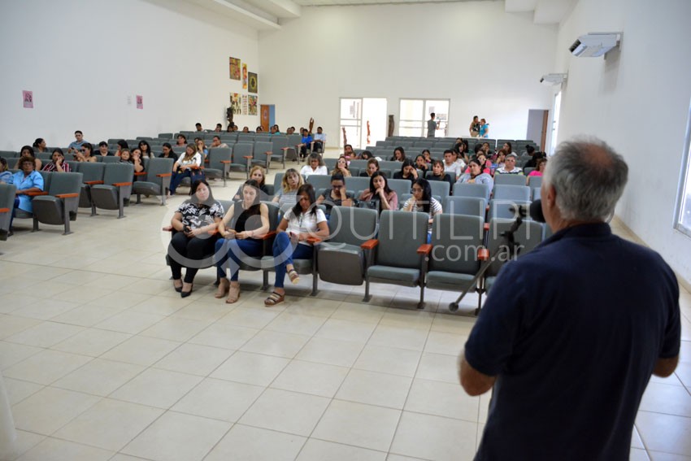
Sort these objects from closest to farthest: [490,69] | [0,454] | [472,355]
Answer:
[472,355] → [0,454] → [490,69]

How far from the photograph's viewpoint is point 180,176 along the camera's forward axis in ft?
33.1

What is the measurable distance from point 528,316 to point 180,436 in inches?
87.2

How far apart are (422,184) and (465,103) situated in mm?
15505

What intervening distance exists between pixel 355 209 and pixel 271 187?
1.97m

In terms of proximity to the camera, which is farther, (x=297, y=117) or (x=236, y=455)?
(x=297, y=117)

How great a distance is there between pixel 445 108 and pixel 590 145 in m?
20.1

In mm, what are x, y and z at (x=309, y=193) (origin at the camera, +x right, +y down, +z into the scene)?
(-345, -356, 4957)

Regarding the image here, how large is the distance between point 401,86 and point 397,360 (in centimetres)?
1827

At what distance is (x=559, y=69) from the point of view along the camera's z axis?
56.7 feet

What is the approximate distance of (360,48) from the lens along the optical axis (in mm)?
20781

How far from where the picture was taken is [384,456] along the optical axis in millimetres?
2574

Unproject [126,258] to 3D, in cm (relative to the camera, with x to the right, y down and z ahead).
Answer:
(-255, 32, 605)

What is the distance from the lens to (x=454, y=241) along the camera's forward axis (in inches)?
186

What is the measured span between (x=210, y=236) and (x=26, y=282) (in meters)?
1.93

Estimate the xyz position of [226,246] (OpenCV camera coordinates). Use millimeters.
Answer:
(-1107, 151, 4836)

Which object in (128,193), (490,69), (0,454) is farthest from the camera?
(490,69)

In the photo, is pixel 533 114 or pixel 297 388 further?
pixel 533 114

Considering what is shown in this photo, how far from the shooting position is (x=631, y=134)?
24.1 ft

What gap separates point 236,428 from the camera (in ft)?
9.18

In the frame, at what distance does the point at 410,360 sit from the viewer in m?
3.65

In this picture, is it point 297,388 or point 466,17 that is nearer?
point 297,388

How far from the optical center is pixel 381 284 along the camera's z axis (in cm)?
537
